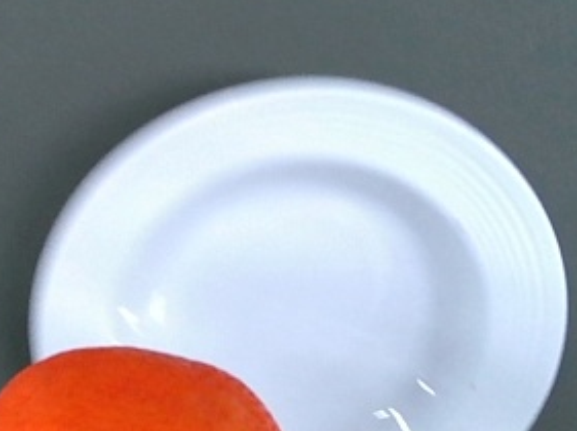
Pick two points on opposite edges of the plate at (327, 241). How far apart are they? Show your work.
Real span ≈ 21.6 cm
Edge pixels: (107, 154), (539, 413)
Apparent span = √((539 - 107)² + (413 - 154)²) = 504 px
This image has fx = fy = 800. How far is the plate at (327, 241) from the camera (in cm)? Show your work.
Distance = focal length · real span / apparent span = 800 · 21.6 / 504 = 34.3 cm
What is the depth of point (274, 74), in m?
0.323
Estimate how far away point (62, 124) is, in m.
0.332
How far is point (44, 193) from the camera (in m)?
0.344
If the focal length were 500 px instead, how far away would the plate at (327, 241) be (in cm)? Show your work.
Distance = focal length · real span / apparent span = 500 · 21.6 / 504 = 21.4 cm
